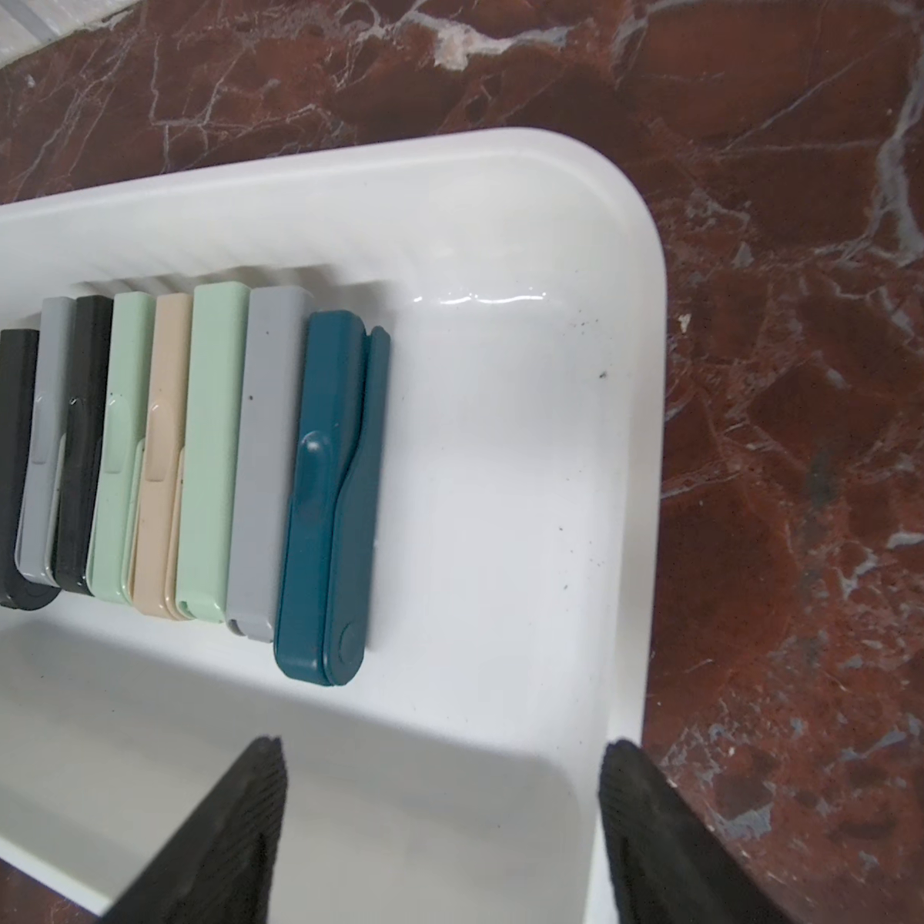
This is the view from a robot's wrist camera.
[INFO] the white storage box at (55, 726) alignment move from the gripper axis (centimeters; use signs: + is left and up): (20.1, -14.8)
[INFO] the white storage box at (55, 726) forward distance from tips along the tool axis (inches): 4.8
